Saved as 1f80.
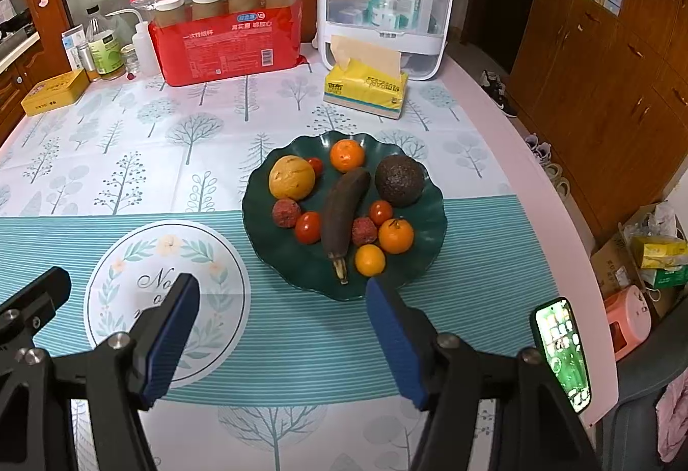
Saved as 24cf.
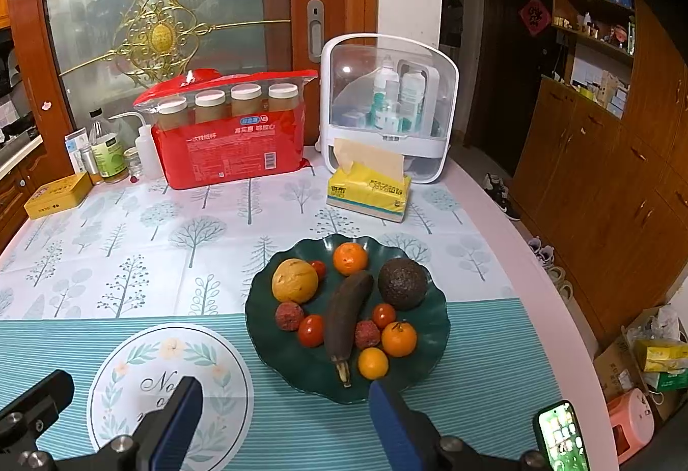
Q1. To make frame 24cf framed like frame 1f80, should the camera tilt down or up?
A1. down

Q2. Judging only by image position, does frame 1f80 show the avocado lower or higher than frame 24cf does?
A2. higher

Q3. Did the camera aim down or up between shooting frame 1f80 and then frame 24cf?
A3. up

